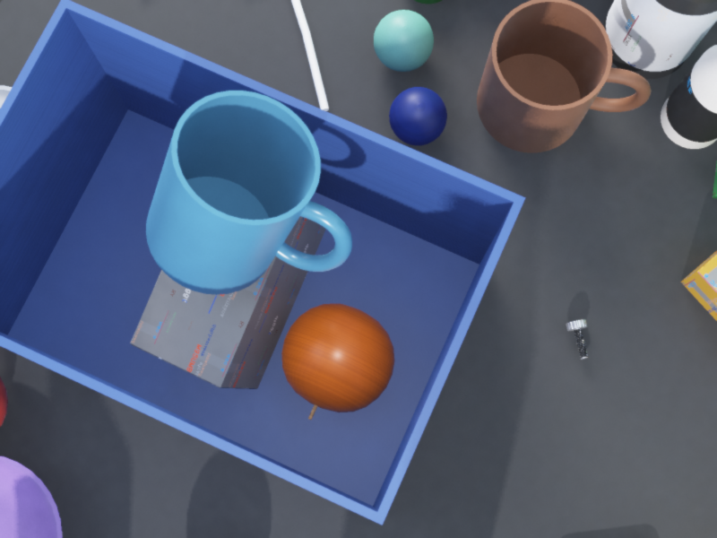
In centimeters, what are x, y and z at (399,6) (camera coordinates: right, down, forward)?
(3.2, -20.4, 79.0)

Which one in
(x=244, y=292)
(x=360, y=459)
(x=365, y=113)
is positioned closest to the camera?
(x=244, y=292)

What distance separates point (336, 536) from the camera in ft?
2.316

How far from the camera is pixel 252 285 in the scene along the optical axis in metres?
0.650

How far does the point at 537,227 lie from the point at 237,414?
10.18 inches

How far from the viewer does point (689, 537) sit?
70.6 cm

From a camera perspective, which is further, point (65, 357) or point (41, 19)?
point (41, 19)

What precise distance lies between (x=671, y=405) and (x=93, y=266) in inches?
16.95

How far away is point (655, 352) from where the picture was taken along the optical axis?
0.733 m

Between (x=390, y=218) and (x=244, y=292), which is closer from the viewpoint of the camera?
(x=244, y=292)

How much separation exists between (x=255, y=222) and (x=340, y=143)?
10.9cm

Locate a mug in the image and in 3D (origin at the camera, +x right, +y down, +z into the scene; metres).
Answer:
(241,179), at (-0.074, -0.057, 0.644)

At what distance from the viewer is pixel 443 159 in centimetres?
76.4

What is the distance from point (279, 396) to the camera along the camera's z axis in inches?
28.48

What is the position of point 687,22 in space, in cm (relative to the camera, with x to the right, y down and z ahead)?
(22.2, -16.6, 68.3)

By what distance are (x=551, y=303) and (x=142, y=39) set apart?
1.126ft

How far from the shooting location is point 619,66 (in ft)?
2.546

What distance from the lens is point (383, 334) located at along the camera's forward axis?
676 mm
